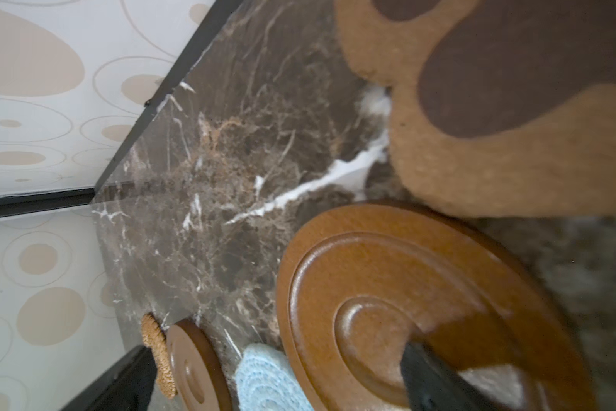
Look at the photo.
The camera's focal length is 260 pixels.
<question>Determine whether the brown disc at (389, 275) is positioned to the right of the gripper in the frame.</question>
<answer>yes</answer>
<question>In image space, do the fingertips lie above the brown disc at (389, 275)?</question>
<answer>no</answer>
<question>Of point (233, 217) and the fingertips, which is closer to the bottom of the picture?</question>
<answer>the fingertips</answer>
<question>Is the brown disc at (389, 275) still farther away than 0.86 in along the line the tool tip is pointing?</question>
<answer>no</answer>
